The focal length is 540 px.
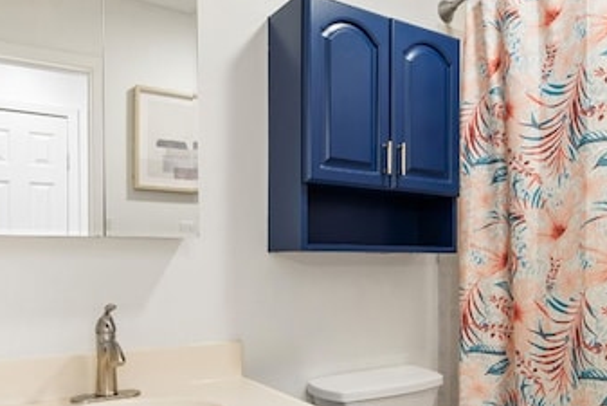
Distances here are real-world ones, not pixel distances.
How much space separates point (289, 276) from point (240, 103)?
533 millimetres

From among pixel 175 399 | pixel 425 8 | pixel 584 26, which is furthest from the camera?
pixel 425 8

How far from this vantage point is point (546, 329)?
60.7 inches

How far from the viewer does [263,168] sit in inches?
65.0

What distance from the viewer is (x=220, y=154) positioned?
158 cm

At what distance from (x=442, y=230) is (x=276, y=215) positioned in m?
0.60

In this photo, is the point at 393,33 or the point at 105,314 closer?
the point at 105,314

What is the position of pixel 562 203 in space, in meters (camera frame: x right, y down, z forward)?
(0.75, 0.00, 1.56)

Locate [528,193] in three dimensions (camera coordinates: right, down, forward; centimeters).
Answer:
(68, -2, 163)

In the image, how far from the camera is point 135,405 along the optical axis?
1.28 metres

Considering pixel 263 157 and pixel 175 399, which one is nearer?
pixel 175 399

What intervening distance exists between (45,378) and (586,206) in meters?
1.45

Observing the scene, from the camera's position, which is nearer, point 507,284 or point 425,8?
point 507,284

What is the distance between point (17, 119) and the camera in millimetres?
1309

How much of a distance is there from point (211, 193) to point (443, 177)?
0.74 meters

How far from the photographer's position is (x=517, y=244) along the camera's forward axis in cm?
164

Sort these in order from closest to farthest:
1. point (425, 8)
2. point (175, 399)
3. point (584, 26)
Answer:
point (175, 399) < point (584, 26) < point (425, 8)

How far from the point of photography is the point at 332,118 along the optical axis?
5.07 feet

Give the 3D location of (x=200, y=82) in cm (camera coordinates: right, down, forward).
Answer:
(-28, -33, 158)

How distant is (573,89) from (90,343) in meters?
1.48

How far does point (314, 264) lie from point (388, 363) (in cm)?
46

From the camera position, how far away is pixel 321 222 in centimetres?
173

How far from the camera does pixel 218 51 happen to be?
161 cm
